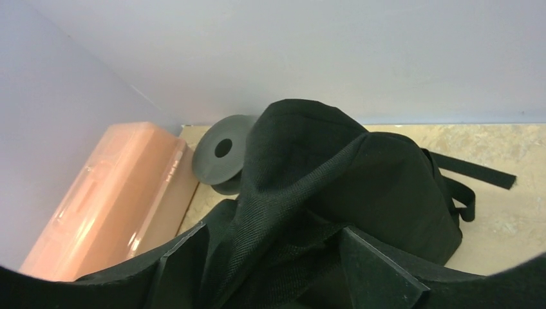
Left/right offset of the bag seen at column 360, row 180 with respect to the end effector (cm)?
It's 4.8 cm right.
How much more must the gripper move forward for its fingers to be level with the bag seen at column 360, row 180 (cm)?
That'd be 1.9 cm.
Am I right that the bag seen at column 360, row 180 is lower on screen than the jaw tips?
No.
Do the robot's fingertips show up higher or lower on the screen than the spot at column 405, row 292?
In the picture, the robot's fingertips appear higher than the spot at column 405, row 292.
